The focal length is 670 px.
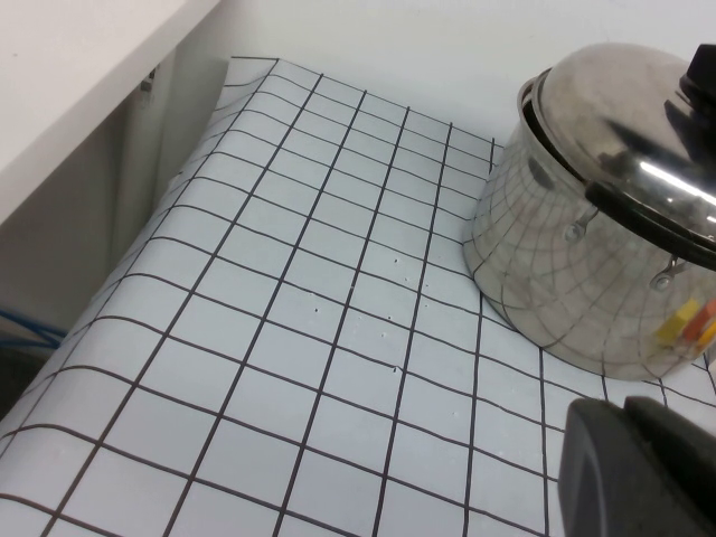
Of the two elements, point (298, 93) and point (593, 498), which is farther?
point (298, 93)

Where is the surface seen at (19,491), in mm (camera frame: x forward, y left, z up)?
(325, 160, -102)

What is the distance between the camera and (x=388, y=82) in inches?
29.30

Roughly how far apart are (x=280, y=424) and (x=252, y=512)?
0.194 ft

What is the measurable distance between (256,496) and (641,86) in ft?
1.229

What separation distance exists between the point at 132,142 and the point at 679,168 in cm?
57.0

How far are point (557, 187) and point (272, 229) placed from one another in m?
0.217

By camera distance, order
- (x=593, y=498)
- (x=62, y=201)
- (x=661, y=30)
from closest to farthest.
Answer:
(x=593, y=498) < (x=661, y=30) < (x=62, y=201)

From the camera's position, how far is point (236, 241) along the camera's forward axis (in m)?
0.512

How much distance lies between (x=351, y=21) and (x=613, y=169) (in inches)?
15.14

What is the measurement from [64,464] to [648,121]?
0.413 metres

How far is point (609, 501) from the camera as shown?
80mm

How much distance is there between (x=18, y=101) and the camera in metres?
0.443

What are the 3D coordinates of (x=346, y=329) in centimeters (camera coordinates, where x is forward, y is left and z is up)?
(47.8, 0.5, -3.7)

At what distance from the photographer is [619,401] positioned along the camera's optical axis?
0.512m

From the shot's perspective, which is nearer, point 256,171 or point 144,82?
point 256,171

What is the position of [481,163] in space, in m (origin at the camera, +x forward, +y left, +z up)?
(0.727, -0.138, 0.122)

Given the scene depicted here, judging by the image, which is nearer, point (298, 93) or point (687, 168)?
point (687, 168)

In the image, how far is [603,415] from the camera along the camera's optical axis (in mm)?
101

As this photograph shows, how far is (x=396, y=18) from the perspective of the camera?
27.73 inches

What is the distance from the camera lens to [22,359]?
3.301 feet

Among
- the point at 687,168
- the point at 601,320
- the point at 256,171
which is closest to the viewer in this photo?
the point at 687,168

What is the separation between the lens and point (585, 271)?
0.472 metres
